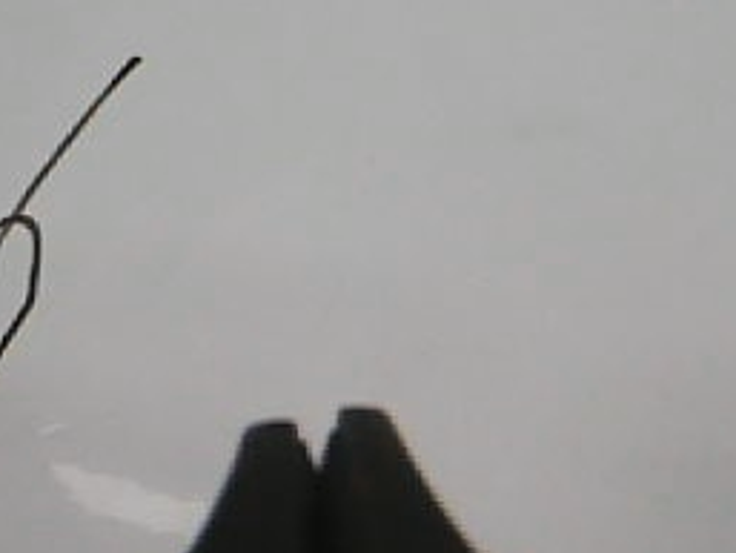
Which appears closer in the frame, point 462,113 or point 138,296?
point 462,113

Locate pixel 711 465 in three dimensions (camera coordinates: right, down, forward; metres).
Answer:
(0.055, 0.030, 0.233)

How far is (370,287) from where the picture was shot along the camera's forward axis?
0.892 ft

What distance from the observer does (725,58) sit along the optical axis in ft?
0.808

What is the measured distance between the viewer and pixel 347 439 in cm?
11.1

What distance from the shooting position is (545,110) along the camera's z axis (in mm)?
262

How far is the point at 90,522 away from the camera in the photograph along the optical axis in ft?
0.959

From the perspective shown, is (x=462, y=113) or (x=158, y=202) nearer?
(x=462, y=113)

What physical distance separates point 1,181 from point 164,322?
65 mm

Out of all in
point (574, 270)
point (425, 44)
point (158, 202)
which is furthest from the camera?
point (158, 202)

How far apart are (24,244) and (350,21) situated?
9.4 cm

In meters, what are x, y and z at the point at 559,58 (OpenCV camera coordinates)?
(0.036, -0.041, 0.263)

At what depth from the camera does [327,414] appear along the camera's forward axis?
27.0 cm

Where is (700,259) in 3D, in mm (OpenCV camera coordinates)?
(56, -3, 241)

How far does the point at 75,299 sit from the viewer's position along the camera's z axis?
30.9cm

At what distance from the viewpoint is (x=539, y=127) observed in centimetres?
26.2

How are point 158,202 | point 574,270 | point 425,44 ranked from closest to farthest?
point 574,270 → point 425,44 → point 158,202

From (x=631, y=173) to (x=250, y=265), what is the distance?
0.267 feet

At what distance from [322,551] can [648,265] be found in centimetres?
16.1

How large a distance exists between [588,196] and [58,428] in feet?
0.411

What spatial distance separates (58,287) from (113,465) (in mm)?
44

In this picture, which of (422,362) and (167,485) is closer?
(422,362)

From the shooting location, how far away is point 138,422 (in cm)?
29.2
